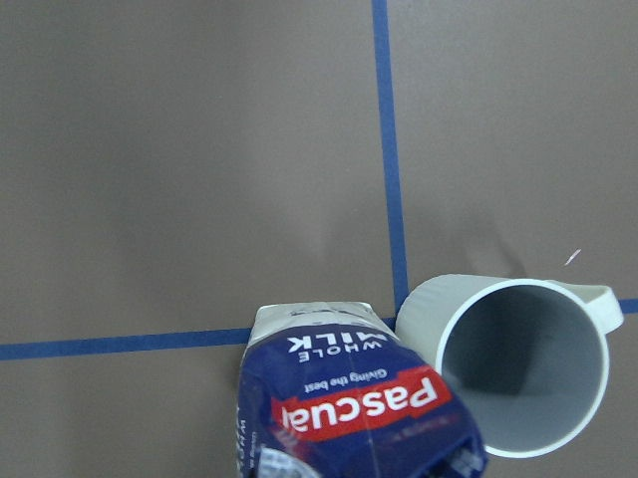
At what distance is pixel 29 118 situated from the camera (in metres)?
0.294

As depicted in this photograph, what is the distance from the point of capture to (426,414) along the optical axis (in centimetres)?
14.0

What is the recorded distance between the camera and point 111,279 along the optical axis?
0.295 meters

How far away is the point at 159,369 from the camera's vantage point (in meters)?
0.295

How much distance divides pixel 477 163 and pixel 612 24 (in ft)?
0.458

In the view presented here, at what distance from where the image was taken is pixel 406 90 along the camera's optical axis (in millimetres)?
310

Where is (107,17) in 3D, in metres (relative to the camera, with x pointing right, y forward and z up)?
(-0.137, 0.298, 0.145)

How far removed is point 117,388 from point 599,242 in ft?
1.097

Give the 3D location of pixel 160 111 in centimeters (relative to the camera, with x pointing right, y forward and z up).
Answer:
(-10.2, 29.9, 8.5)

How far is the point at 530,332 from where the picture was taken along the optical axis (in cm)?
27.1

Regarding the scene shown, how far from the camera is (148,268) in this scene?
0.297 metres

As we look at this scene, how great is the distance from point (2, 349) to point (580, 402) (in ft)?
1.087

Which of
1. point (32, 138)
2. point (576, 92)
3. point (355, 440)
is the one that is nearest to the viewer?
point (355, 440)

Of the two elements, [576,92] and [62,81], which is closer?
[62,81]

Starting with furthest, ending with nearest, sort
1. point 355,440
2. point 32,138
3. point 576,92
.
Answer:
point 576,92 → point 32,138 → point 355,440

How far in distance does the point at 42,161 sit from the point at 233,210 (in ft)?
0.408

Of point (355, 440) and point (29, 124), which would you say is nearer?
point (355, 440)

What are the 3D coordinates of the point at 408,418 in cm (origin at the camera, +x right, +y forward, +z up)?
(2.7, 13.9, -5.3)

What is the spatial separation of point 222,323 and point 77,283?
0.095 meters

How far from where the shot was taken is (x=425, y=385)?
0.150 meters

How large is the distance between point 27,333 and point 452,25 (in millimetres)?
342

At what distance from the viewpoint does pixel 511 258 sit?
0.313 meters
